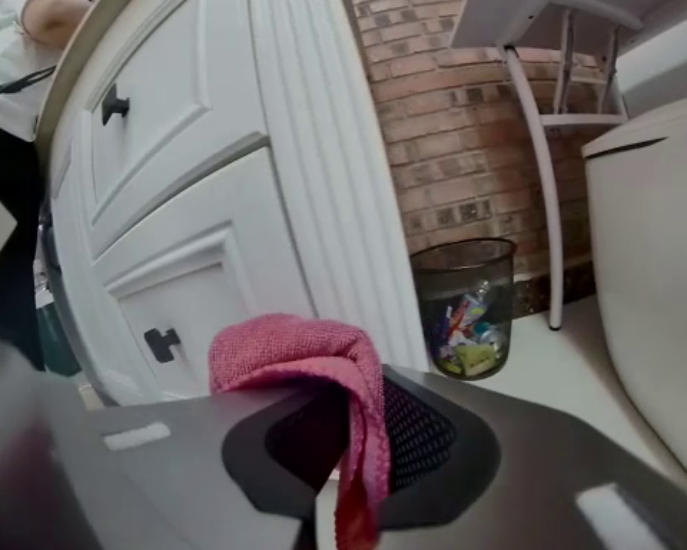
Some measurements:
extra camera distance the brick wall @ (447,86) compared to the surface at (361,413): 12.5 inches
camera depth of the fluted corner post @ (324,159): 3.4 inches
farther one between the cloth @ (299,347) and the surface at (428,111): the surface at (428,111)
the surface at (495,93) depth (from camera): 14.7 inches
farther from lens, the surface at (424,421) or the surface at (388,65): the surface at (388,65)
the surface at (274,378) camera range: 3.2 inches
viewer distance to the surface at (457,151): 18.0 inches
